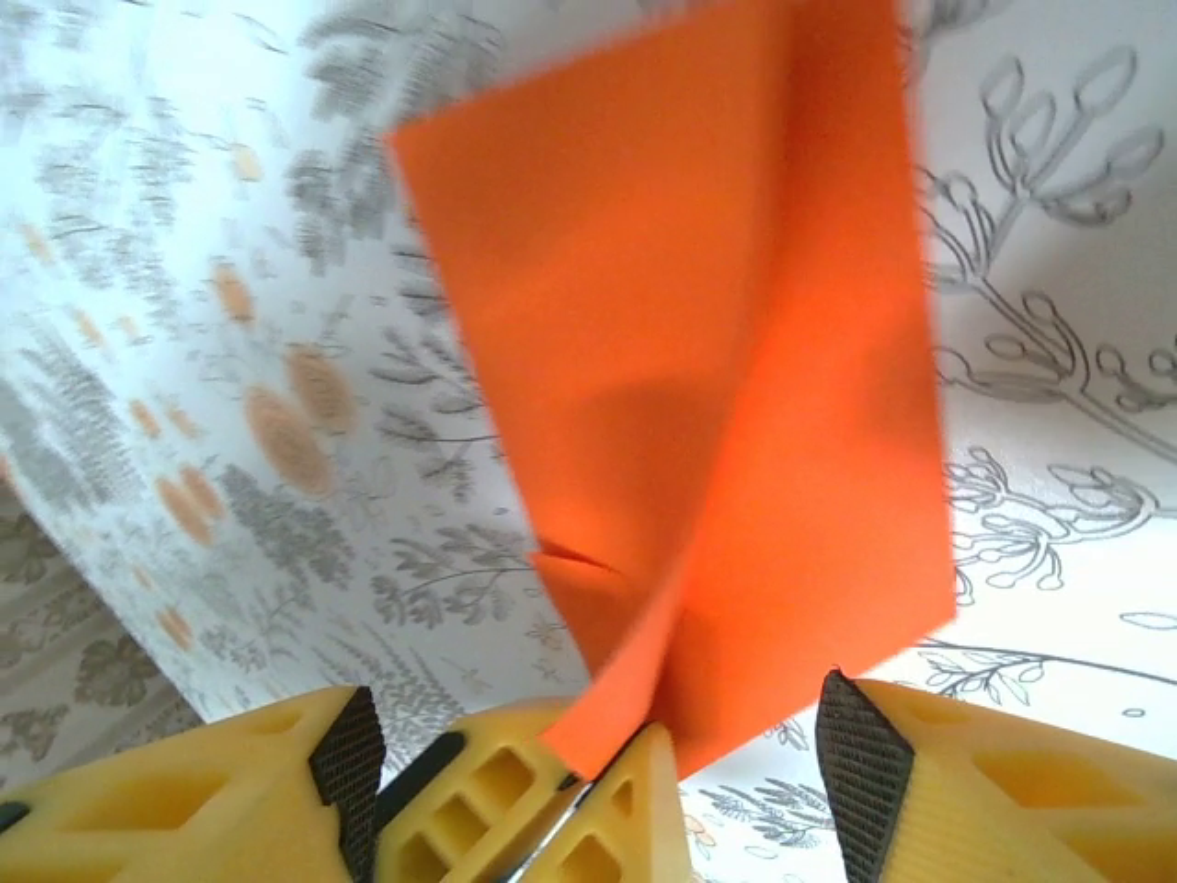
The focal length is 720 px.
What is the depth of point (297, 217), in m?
0.173
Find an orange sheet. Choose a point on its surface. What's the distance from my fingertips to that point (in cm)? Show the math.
Where the fingertips would meet: pixel (603, 714), depth ≈ 9.3 cm
Orange sheet: pixel (668, 221), depth ≈ 11.4 cm
Ahead = object depth − fingertip depth = 11.4 − 9.3 = 2.1 cm
Right of the fingertips ≈ 1.1 cm
Down from the fingertips ≈ -7.0 cm
Straight-line distance = √(ahead² + right² + down²) = √(2.1² + 1.1² + (-7.0)²) = 7.4 cm
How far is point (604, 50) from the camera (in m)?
0.107
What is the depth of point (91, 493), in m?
0.442
